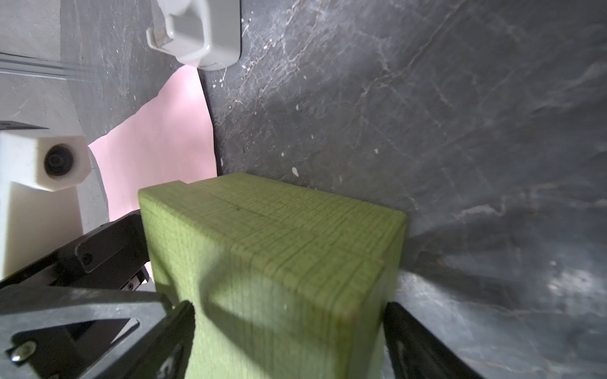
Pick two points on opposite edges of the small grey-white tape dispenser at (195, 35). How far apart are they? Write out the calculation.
Actual size ≈ 6.0 cm
Endpoints: (146, 35), (241, 35)
Apparent size = 241 - 146 = 95 px
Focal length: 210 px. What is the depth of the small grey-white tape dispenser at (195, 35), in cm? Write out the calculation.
Distance from the camera = focal length × actual size / apparent size = 210 × 6.0 / 95 = 13.3 cm
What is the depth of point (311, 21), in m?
0.114
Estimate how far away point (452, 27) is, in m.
0.080
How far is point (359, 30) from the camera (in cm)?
10.0
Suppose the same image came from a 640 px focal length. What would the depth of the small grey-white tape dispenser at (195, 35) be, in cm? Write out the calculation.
Distance from the camera = focal length × actual size / apparent size = 640 × 6.0 / 95 = 40.4 cm
